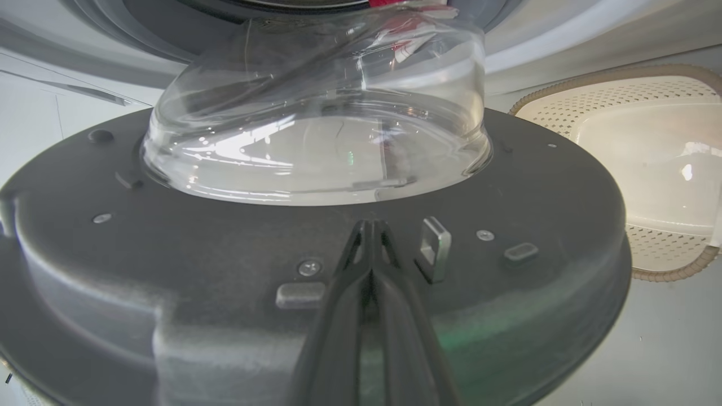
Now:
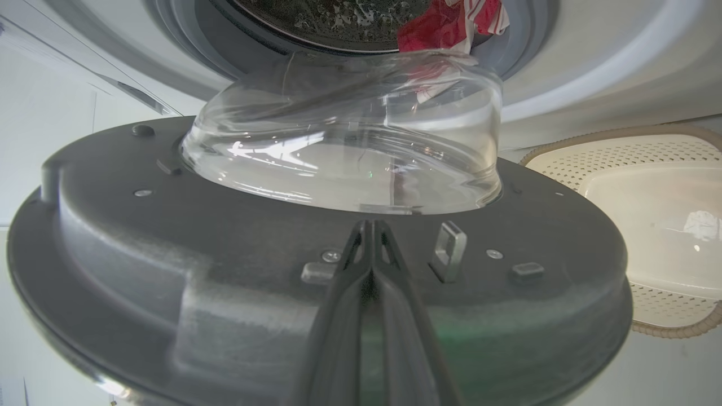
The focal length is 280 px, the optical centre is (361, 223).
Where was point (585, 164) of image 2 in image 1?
[577, 106]
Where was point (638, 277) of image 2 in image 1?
[631, 218]
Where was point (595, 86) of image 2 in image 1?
[587, 27]
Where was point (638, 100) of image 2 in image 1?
[633, 38]
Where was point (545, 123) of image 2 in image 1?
[534, 68]
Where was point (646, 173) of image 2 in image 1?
[639, 111]
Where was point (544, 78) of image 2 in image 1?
[532, 21]
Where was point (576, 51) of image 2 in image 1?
out of view
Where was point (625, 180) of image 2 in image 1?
[619, 119]
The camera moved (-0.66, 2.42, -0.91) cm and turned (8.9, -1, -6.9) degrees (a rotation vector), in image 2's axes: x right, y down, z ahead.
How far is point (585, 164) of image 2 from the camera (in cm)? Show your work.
Match in image 1: (577, 106)
Lens distortion: small
Without the rotation = (577, 106) rotated by (-8.9, 1, 6.9) degrees = (585, 179)
Parallax in y = 179 - 164 = 15 px
Pixels from centre = 179 - 223 = -44 px
Depth = (focal length * move down - pixels from centre * move ahead) / parallax = (280 * 2.42 - (-44) * (-0.91)) / 15 = (677.6 - 40.04) / 15 = 637.56 / 15 = 42.5 cm
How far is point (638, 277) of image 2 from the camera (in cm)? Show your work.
Match in image 1: (631, 218)
Lens distortion: too large to triangulate
Depth ~ 40.9 cm
